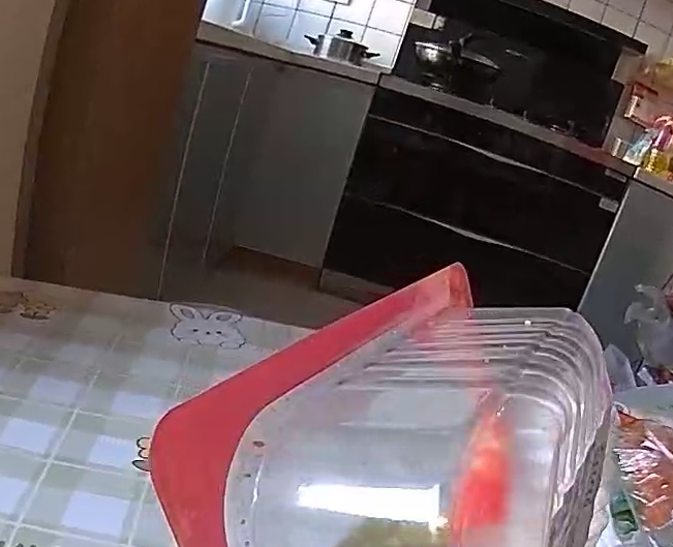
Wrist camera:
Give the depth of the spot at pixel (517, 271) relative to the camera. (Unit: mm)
~2207 millimeters
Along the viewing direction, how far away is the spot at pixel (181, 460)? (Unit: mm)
~105 millimeters
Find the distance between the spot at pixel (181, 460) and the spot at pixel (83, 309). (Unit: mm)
~519 millimeters
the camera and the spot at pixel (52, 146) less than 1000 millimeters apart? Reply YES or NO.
YES
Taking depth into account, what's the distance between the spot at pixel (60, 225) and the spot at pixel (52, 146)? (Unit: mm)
~108 millimeters
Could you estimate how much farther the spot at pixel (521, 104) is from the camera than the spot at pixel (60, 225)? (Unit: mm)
~1631 millimeters
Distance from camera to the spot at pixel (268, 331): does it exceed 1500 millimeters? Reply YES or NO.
NO
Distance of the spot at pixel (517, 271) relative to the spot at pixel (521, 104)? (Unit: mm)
~721 millimeters
